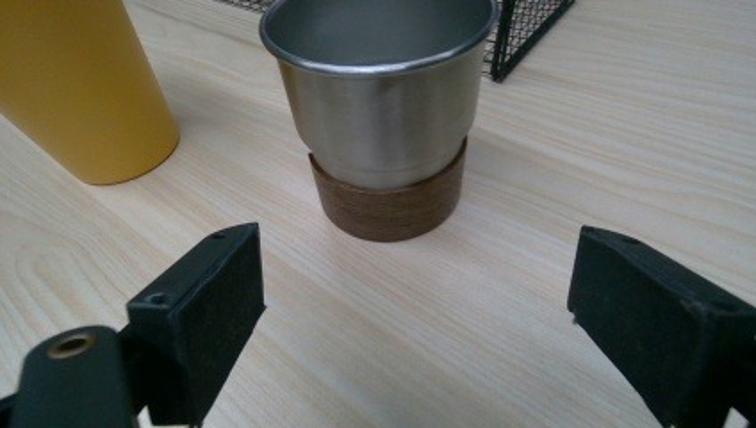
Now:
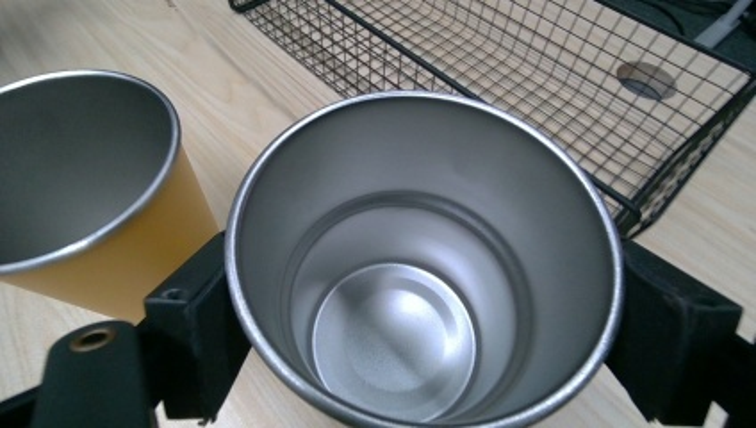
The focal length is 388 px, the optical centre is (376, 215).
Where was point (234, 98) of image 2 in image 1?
[168, 34]
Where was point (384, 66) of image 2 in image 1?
out of view
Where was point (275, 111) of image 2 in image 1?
[207, 34]
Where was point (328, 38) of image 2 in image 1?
out of view
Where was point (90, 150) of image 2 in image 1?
out of view
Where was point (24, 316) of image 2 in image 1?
out of view
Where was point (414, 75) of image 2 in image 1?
out of view
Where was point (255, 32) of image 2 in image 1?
out of view
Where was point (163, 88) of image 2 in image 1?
hidden
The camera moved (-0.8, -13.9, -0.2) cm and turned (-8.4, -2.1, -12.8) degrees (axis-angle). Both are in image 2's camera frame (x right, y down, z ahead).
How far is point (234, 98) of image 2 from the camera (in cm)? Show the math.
Match in image 1: (168, 34)
Lens distortion: small
Without the rotation = (168, 34) rotated by (8.4, 2.1, 12.8) degrees = (222, -81)
Shift in y = -81 - 98 = -179 px
Pixels from centre = -81 - 215 = -296 px
Depth = (focal length · move down - pixels from centre · move ahead) / shift = (388 · (-13.9) - (-296) · (-0.2)) / (-179) = (-5393.2 - 59.2) / (-179) = -5452.4 / (-179) = 30.5 cm
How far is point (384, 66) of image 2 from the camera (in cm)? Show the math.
Match in image 1: out of view, so can't triangulate
Depth by eye ≈ 32.3 cm
